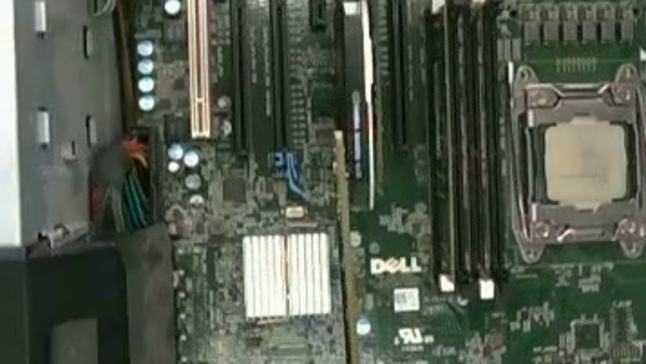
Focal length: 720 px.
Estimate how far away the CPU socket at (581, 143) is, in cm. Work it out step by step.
Real size ~ 8.3 cm
Edges: (580, 83), (585, 241)
Apparent size = sqrt((585 - 580)**2 + (241 - 83)**2) = 158 px
Depth = focal length * real size / apparent size = 720 * 8.3 / 158 = 37.8 cm
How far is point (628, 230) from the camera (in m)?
0.377
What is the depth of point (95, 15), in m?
0.323
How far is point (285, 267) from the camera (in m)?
0.365
